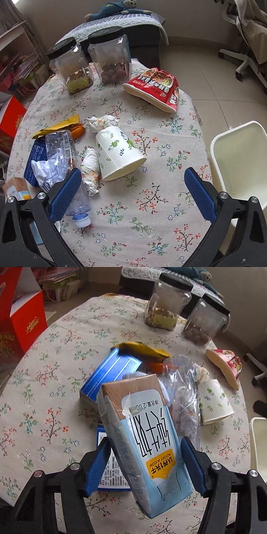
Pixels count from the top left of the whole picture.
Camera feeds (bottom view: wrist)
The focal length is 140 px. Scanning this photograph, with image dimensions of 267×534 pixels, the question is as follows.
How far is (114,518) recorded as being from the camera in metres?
0.15

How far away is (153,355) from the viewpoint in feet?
0.83

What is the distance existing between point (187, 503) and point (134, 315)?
485mm

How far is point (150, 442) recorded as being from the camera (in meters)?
0.10

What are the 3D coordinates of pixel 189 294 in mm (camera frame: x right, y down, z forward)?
(136, -282, 254)

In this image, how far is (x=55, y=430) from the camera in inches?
7.46

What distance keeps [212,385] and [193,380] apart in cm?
6.8

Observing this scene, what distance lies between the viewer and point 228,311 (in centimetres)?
24.5

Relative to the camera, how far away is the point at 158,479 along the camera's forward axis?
0.09 metres

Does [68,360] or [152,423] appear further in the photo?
[68,360]

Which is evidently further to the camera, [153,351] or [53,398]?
[153,351]

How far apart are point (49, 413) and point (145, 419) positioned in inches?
7.16

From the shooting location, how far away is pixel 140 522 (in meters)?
0.15

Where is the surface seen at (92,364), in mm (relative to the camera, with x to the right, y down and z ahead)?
(-83, -72, 256)

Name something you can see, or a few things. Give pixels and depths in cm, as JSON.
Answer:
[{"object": "milk carton", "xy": [142, 436], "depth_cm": 9.4}, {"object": "table", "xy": [38, 396], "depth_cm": 20.5}]

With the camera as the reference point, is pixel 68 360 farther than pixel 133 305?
No

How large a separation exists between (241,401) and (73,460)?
0.44 meters

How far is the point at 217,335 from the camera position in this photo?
102.0 centimetres
